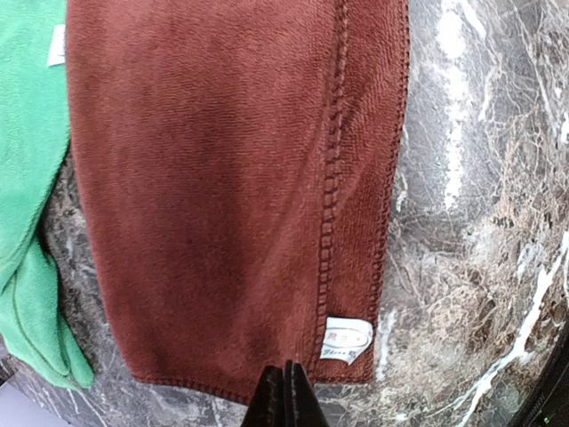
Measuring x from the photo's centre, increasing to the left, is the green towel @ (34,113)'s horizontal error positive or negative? positive
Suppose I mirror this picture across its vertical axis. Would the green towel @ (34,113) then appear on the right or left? right
